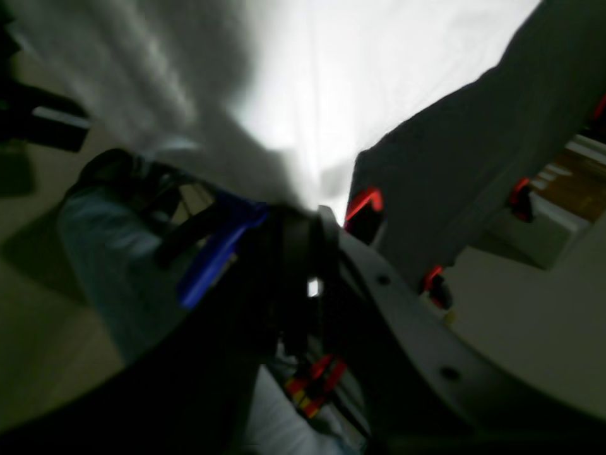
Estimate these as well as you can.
From where the camera stands, is the spot at pixel <498, 332> or the spot at pixel <460, 244> closer? -> the spot at pixel <460, 244>
From where the camera stands, is the spot at pixel <493, 275> or the spot at pixel <444, 143> closer? -> the spot at pixel <444, 143>
From where the camera stands, is the spot at pixel <431, 285> or the spot at pixel <524, 317> closer? -> the spot at pixel <431, 285>
What is the Euclidean distance between the spot at pixel <588, 165> and the spot at pixel <524, 317>? -> ~0.81m
For this image, determine the depth of the spot at pixel <588, 165>. -> ~1.68m
Say how far the spot at pixel <498, 332> is from the spot at pixel <460, 244>. -> ~1.39m
